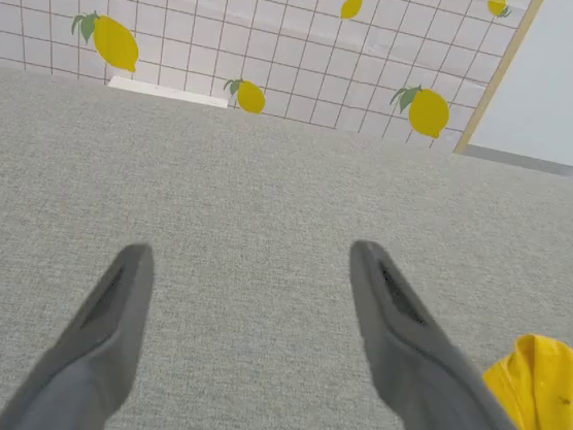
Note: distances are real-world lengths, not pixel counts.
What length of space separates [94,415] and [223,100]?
883mm

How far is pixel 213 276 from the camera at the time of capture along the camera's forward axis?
255 mm

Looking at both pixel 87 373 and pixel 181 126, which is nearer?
pixel 87 373

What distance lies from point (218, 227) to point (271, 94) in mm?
680

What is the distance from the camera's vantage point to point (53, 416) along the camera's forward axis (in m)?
0.063

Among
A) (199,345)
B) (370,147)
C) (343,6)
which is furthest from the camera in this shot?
(343,6)

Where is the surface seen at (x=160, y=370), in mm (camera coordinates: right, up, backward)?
(-53, -66, -207)

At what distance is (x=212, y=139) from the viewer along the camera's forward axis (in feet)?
1.226

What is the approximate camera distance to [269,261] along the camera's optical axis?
0.899 ft

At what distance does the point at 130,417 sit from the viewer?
0.189 metres

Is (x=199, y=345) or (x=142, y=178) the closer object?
(x=199, y=345)

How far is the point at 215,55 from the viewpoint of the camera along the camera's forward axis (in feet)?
2.870

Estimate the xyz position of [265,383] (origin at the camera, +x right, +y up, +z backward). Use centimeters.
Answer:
(-0.9, -7.2, -21.5)

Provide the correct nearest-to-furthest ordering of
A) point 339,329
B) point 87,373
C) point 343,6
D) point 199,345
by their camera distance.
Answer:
point 87,373
point 199,345
point 339,329
point 343,6

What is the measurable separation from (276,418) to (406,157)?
0.944 feet

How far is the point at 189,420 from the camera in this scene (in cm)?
19.4

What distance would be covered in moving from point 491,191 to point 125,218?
11.49 inches

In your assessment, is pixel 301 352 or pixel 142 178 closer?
pixel 301 352

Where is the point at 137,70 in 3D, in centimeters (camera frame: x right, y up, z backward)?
(-26.7, 26.0, -88.3)

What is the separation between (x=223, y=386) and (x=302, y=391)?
0.035 m

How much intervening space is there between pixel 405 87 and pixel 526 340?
29.76 inches

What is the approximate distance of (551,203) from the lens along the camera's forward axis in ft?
1.406

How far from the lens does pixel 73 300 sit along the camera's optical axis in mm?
221
